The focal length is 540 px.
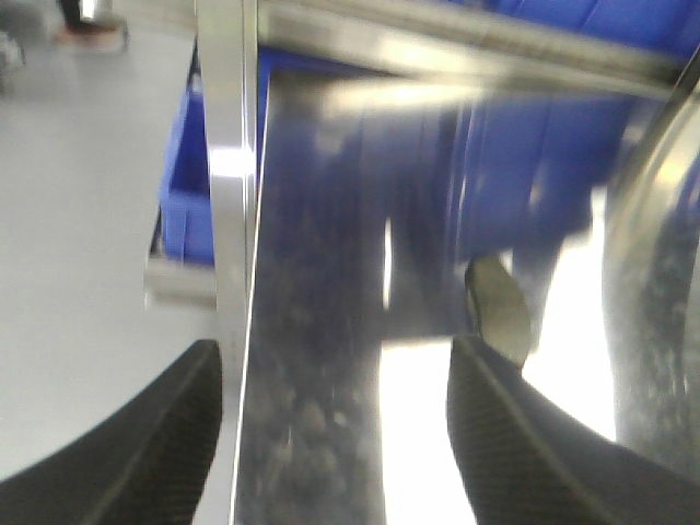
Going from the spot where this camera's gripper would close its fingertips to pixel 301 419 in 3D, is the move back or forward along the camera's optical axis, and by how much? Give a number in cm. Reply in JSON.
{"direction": "forward", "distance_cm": 20.2}

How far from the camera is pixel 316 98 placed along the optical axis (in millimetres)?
596

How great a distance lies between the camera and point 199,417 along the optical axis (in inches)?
3.90

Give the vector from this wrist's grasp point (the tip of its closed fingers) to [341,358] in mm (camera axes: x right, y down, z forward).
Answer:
(4, 48, 236)

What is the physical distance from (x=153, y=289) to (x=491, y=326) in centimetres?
85.7

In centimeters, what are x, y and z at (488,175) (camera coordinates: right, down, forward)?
(14.8, -6.3, 52.8)

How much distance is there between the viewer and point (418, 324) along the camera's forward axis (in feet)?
1.262

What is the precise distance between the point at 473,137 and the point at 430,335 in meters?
0.276

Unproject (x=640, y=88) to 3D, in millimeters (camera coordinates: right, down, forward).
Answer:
(400, -199, 716)

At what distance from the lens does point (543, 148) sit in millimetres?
578

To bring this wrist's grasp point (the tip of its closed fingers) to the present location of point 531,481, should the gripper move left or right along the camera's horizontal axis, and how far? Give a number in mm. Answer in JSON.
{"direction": "right", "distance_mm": 28}

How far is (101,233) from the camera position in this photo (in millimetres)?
1354

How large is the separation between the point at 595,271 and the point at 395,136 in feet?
0.757

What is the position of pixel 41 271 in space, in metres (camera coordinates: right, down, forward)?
(-0.675, 0.074, 1.253)

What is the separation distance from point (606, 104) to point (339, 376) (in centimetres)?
53.2

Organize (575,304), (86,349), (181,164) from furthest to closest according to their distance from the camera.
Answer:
1. (86,349)
2. (181,164)
3. (575,304)

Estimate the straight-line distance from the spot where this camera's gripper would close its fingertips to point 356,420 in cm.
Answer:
22.0

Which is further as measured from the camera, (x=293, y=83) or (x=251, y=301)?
(x=293, y=83)

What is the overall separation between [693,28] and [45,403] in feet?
4.040

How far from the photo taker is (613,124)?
2.095 ft

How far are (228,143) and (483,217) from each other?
1.193 ft

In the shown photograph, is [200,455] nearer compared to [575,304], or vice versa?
[200,455]

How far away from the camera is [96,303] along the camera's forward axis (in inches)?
47.40

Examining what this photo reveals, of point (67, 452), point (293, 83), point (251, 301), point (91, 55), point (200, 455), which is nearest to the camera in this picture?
point (67, 452)

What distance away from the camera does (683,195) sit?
0.548 metres

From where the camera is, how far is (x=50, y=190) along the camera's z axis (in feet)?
4.740

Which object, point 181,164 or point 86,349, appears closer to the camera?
point 181,164
